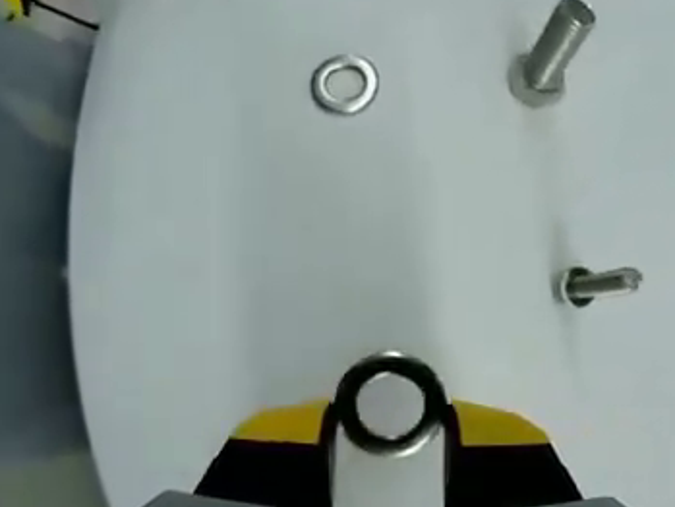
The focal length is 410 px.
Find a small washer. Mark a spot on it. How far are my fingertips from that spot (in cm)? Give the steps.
Where the fingertips would meet: pixel (385, 413), depth: about 12.5 cm
Small washer: pixel (345, 62), depth: about 21.1 cm
Forward = object depth - fingertip depth = 21.1 - 12.5 = 8.6 cm
Right of the fingertips: about -1.9 cm
Down from the fingertips: about -15.0 cm
Distance = sqrt(forward^2 + right^2 + down^2) = sqrt(8.6^2 + (-1.9)^2 + (-15.0)^2) = 17.4 cm
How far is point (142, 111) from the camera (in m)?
0.211
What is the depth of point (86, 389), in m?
0.180
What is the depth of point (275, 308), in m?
0.187
